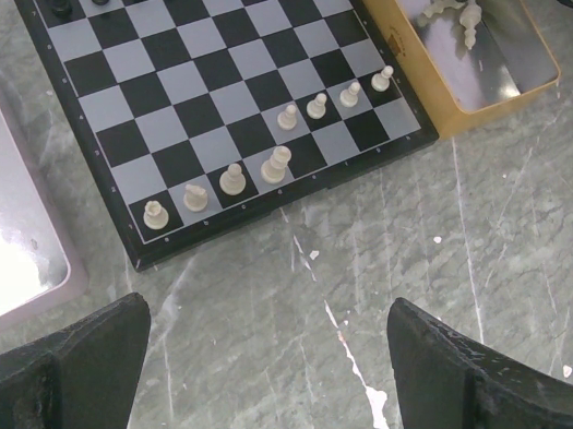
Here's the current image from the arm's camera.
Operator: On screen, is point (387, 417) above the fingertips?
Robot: no
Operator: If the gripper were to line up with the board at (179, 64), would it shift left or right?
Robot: left
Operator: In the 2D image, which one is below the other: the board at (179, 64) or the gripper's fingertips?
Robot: the gripper's fingertips
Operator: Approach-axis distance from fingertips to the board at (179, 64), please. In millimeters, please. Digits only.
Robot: 278
